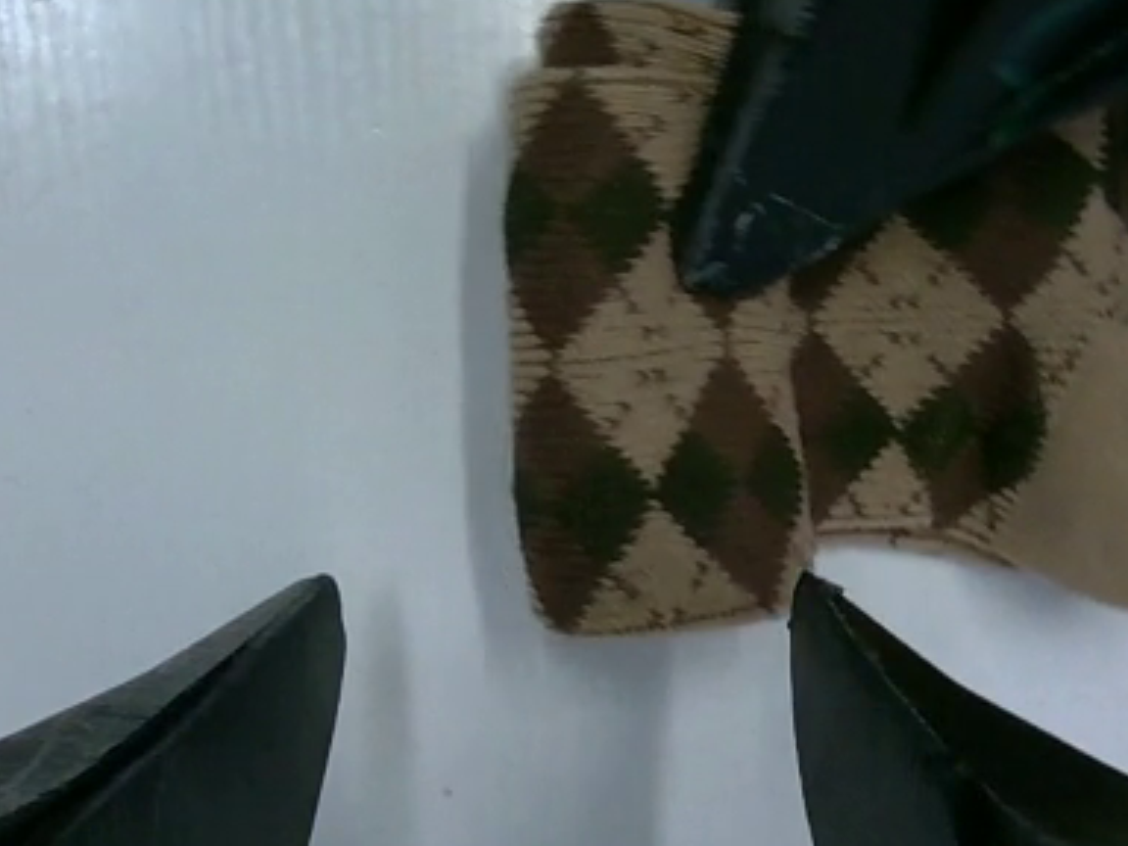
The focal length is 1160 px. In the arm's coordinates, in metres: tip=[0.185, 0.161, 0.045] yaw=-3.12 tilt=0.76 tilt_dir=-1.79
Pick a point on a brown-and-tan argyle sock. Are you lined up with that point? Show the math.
Brown-and-tan argyle sock: pixel (1000, 383)
Where the gripper would land if lowered straight down: (540, 579)
Gap right in the picture ≈ 0.078 m
Gap up in the picture ≈ 0.026 m
Picture right, in the arm's axes = (cos(yaw), sin(yaw)) = (cos(-3.12), sin(-3.12)) = (-1.000, -0.022)
Picture up, in the arm's axes = (-sin(yaw), cos(yaw)) = (0.022, -1.000)
Move = gap right * picture right + gap up * picture up = 0.078 * (-1.000, -0.022) + 0.026 * (0.022, -1.000) = (-0.077, -0.028) m
Goal = tip + move = (0.185, 0.161) + (-0.077, -0.028) = (0.108, 0.133) m
Length of the move = sqrt((-0.077)^2 + (-0.028)^2) = 0.082 m
Lined up (within 0.02 m)? 0.082 >= 0.02, so no
